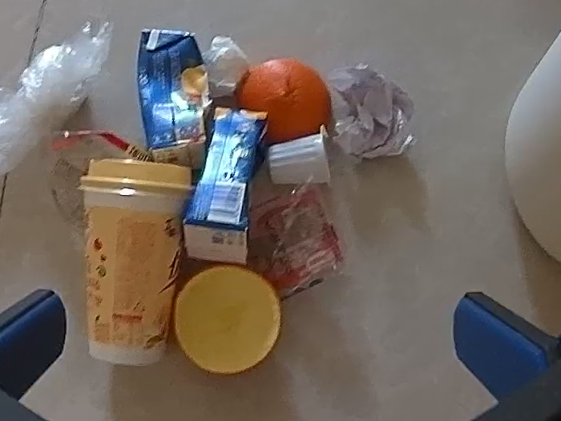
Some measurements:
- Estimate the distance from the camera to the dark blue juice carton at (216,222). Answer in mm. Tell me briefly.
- Close to 384 millimeters.
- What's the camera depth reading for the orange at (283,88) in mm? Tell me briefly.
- Somewhere near 464 millimeters.
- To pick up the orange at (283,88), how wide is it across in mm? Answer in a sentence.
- That'd be about 67 millimeters.
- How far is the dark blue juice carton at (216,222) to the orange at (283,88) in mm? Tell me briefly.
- Best guess: 133 millimeters.
